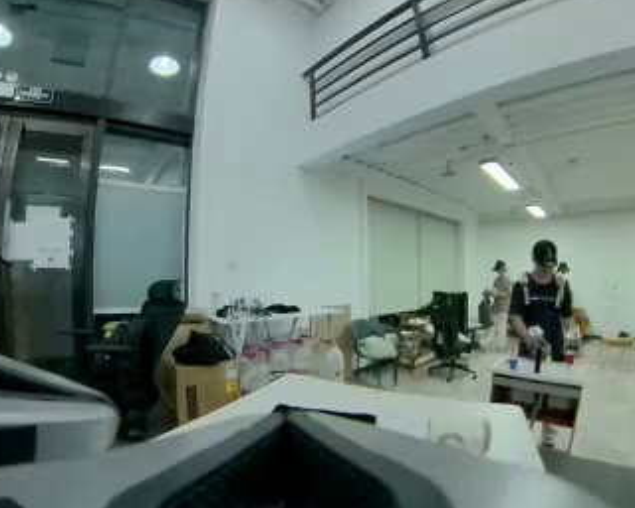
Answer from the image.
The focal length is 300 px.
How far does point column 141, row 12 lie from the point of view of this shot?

2.42 m.

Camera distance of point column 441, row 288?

5.52 m.

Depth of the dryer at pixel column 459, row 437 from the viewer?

0.47 m.

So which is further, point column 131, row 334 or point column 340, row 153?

Point column 340, row 153.

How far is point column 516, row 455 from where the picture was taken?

0.46 m.

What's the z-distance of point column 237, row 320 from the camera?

2.17 m.

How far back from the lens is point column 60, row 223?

2.01 m.

